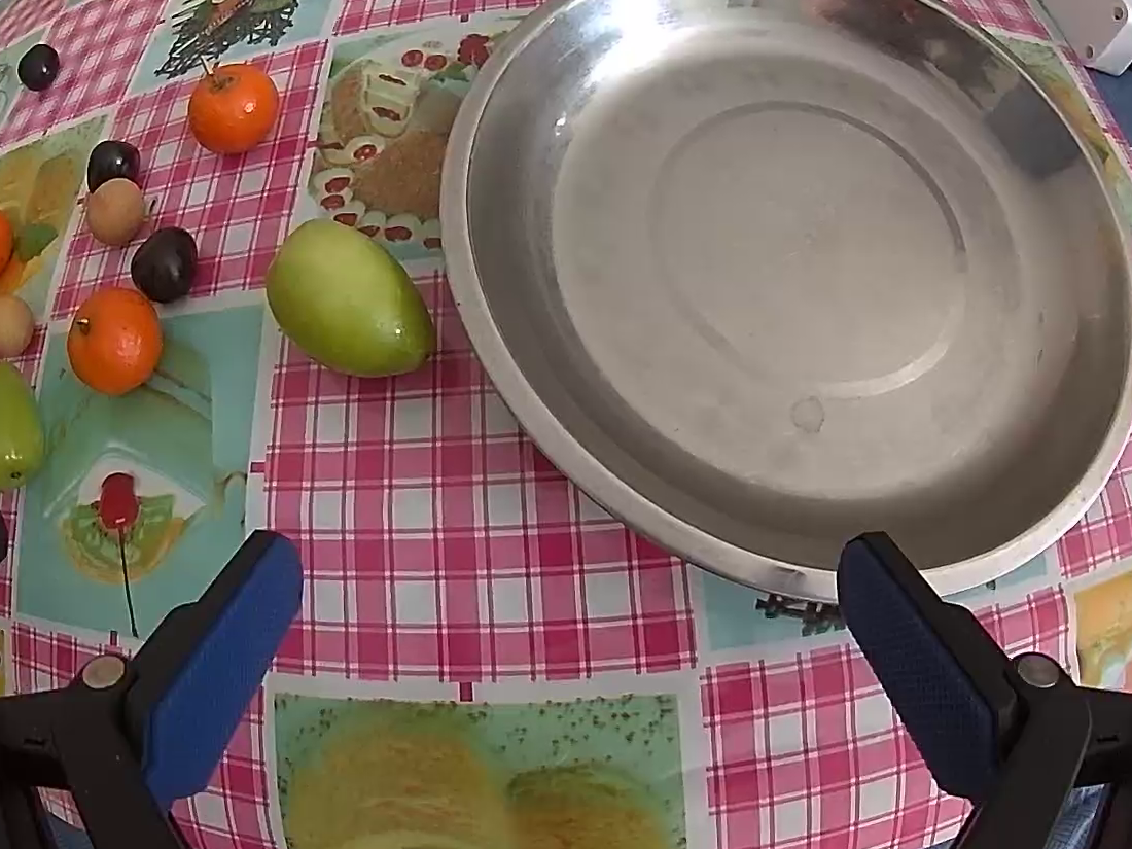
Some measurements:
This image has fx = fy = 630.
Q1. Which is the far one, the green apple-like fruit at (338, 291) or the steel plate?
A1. the steel plate

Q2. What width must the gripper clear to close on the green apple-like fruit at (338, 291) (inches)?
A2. 1.4 inches

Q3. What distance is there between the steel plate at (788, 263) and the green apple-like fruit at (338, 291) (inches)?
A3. 5.3 inches

